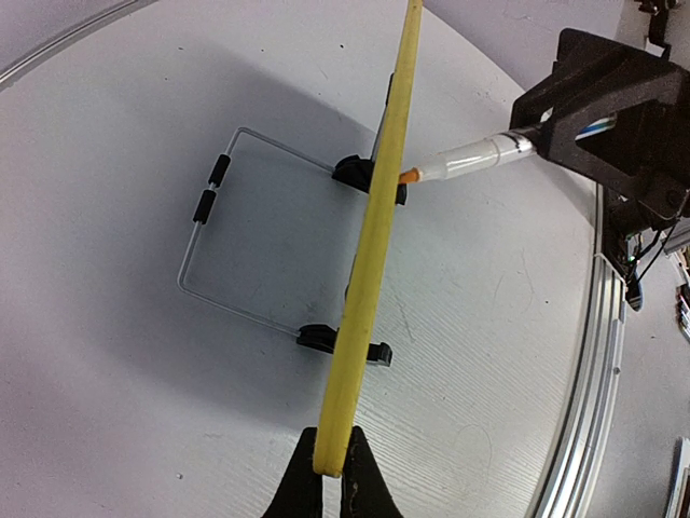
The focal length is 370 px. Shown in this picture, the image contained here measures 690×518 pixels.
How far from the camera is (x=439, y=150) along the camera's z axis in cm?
41.7

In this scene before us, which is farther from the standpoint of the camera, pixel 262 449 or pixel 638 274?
pixel 638 274

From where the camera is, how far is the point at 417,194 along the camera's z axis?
37.5 cm

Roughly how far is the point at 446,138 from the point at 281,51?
0.229 metres

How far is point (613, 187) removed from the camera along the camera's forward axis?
0.418ft

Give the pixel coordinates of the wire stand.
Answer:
(205, 206)

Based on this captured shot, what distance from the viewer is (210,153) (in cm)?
30.2

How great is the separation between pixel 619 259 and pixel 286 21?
2.041 ft

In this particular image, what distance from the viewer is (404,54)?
0.357ft

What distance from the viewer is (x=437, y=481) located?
0.266 metres

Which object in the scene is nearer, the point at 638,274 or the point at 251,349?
the point at 251,349

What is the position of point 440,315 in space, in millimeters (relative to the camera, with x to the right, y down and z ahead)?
(97, 59, 329)

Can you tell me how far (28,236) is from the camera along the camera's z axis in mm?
216

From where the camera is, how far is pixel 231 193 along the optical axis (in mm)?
295

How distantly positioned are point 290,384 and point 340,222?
0.146 m

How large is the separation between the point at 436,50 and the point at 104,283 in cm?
56.8

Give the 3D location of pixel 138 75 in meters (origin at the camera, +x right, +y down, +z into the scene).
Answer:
(-0.200, -0.179, 0.305)

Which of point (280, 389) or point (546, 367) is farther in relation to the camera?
point (546, 367)
